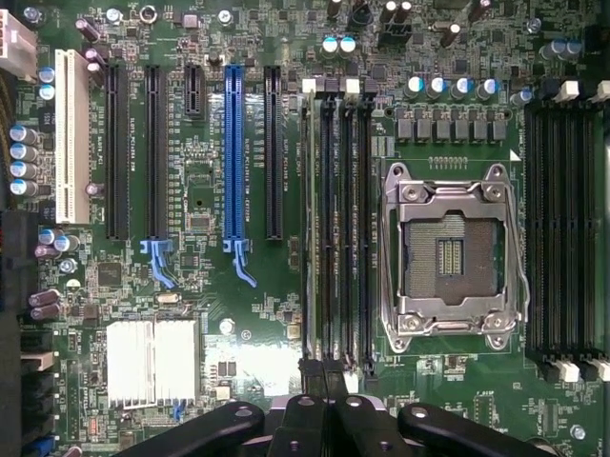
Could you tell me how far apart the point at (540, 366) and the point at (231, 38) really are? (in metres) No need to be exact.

They're about 0.24m apart.

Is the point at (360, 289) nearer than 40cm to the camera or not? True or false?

true

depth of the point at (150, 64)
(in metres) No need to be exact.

Roughly 0.20m from the viewpoint.

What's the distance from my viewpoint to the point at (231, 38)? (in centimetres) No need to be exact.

It's 20cm away.

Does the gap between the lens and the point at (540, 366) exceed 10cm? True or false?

true

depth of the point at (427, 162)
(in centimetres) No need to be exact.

Looks like 21cm.

